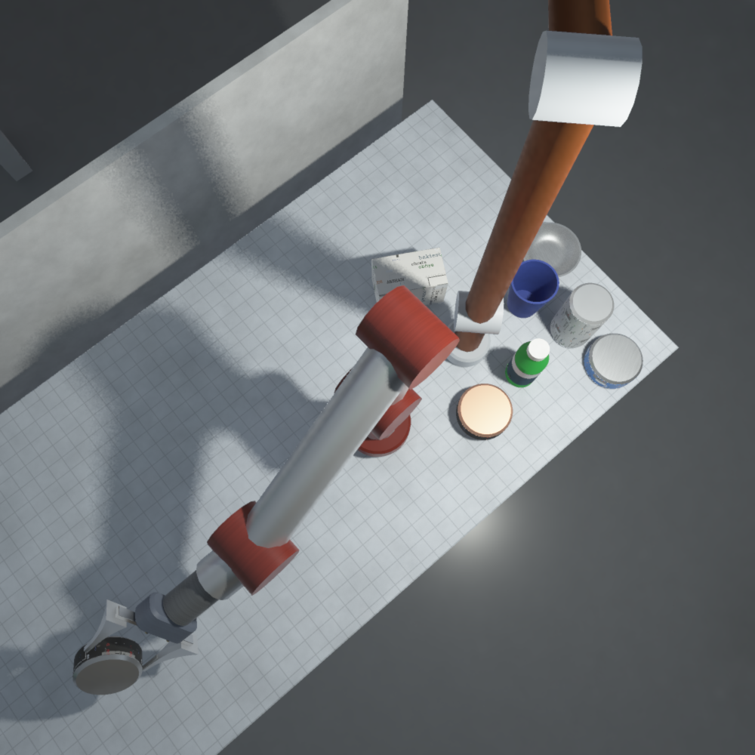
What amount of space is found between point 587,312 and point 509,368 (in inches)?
5.79

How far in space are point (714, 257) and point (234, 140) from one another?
1.371 metres

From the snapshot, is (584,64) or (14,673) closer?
(584,64)

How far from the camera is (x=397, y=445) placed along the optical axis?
1.030 metres

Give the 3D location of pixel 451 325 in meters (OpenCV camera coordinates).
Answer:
(0.117, -0.084, 1.079)

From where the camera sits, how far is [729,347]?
1.773m

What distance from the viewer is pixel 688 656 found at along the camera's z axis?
5.173 ft

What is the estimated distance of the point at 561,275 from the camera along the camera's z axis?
1112 millimetres

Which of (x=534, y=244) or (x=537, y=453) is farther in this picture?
(x=534, y=244)

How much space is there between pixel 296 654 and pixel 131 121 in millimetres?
1600

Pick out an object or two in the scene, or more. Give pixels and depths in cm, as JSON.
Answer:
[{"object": "cup", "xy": [531, 288], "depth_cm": 111.4}]

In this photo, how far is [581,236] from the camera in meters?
1.855

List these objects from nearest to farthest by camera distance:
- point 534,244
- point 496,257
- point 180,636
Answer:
1. point 496,257
2. point 180,636
3. point 534,244

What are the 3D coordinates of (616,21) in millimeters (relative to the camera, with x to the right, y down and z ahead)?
(719, -1071, 2040)

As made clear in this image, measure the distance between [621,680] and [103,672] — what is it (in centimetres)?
118.9

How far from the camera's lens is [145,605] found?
33.61 inches

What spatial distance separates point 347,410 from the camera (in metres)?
0.749

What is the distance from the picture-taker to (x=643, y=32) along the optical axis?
2.030 m
